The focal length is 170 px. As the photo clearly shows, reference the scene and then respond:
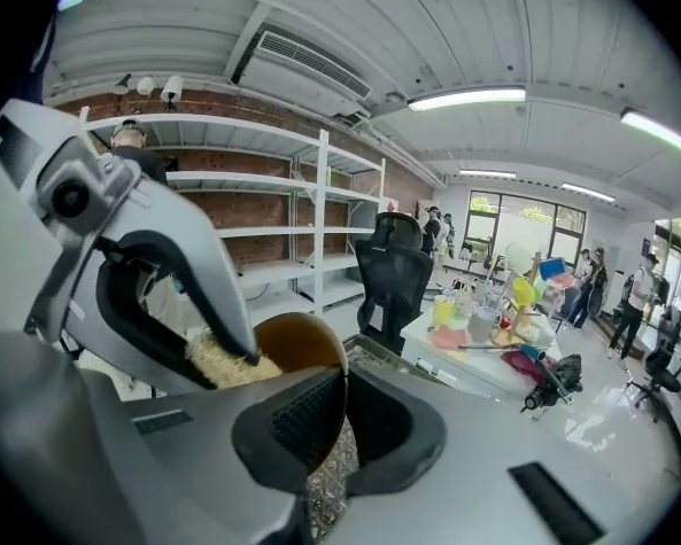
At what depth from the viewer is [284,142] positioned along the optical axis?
1.38 m

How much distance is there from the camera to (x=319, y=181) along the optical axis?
1525mm

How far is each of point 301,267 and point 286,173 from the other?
113.2 centimetres

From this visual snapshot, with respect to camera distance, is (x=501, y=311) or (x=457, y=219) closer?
(x=501, y=311)

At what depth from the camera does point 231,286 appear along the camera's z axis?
7.5cm

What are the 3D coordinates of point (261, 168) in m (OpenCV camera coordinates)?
(-0.863, -1.136, 1.648)

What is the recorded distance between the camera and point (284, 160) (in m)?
1.77

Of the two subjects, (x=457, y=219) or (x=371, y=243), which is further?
(x=457, y=219)

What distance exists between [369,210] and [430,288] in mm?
1866

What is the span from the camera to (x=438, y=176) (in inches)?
169.95

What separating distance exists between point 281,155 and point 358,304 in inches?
81.43

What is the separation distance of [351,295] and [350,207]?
1359 mm

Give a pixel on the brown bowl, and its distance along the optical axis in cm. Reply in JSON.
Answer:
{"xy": [294, 340], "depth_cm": 14.0}

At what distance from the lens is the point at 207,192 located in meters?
1.36

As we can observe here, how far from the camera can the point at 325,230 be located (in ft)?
5.71

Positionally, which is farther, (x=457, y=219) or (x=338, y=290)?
(x=457, y=219)

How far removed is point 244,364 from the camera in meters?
0.07

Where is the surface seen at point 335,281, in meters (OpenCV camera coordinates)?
(-0.070, 0.138, 2.614)
